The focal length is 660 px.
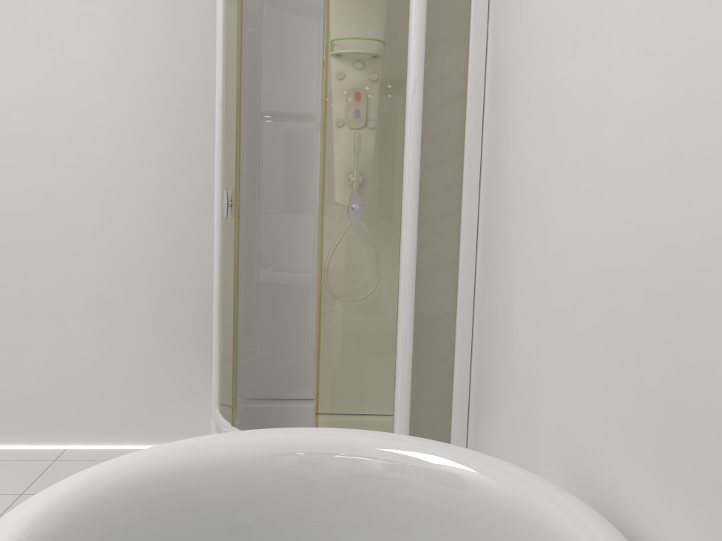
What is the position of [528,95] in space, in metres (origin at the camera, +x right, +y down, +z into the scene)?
(0.43, -0.44, 1.68)

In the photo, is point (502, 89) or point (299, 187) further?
point (299, 187)

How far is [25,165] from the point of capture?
2.85 m

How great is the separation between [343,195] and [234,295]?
595 mm

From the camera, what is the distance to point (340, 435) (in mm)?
1372

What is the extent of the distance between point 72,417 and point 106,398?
17 centimetres

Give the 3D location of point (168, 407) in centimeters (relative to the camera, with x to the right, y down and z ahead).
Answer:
(-87, 62, 300)

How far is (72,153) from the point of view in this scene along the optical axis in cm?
286

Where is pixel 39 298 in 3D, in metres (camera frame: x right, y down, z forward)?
(-1.41, 0.12, 2.90)

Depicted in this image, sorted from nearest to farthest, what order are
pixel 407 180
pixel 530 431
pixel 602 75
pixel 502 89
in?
1. pixel 602 75
2. pixel 530 431
3. pixel 502 89
4. pixel 407 180

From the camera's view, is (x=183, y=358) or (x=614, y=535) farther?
(x=183, y=358)

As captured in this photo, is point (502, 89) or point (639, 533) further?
point (502, 89)

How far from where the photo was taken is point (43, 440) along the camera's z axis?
2.97 metres

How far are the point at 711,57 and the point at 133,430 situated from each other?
2.77 metres

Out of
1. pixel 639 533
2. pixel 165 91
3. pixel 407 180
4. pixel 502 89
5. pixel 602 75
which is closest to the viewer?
pixel 639 533

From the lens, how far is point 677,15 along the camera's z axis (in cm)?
101

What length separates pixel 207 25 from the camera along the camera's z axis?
112 inches

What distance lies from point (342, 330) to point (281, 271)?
901mm

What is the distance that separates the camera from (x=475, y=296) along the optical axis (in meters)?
2.15

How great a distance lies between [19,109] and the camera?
2820 millimetres

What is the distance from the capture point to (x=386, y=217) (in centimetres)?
209

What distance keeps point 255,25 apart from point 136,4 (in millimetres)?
511

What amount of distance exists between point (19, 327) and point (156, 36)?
140 cm
